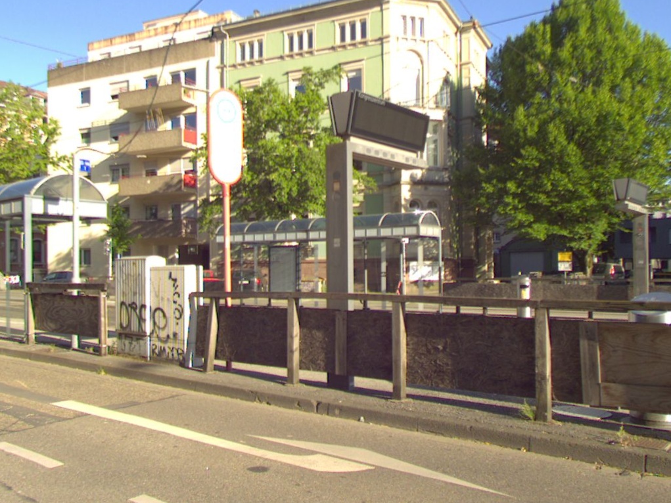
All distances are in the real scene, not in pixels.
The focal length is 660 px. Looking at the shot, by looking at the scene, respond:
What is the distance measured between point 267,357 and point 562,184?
80.1 ft

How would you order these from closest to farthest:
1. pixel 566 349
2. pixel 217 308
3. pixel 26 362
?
1. pixel 566 349
2. pixel 217 308
3. pixel 26 362

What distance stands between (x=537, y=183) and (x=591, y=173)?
16.0 ft

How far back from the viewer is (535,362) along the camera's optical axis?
5724 millimetres

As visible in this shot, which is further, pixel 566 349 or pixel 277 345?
pixel 277 345

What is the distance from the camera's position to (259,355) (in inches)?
304

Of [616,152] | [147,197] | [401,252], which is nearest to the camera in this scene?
[401,252]

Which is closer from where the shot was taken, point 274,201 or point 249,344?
point 249,344

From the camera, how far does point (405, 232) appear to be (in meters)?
18.9

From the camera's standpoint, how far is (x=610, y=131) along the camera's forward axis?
28441 millimetres

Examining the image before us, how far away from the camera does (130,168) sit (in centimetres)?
4332

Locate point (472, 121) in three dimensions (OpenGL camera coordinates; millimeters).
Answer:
(8371, 7798, -41111)

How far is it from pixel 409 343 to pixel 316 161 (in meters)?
24.0

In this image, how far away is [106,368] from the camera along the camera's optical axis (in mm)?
8737

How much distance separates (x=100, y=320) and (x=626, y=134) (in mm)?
27595

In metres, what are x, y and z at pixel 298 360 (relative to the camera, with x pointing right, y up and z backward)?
(-0.41, -1.17, -7.28)

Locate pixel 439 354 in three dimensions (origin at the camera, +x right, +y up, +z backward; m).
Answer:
(0.99, -0.95, -6.32)

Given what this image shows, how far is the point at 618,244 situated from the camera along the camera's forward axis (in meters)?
69.8

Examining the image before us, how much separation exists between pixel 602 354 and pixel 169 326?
5.54 meters

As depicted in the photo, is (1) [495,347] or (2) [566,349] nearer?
(2) [566,349]

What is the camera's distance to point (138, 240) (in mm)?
38662

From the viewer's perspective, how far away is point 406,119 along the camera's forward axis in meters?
8.03

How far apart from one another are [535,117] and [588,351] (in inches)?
1064
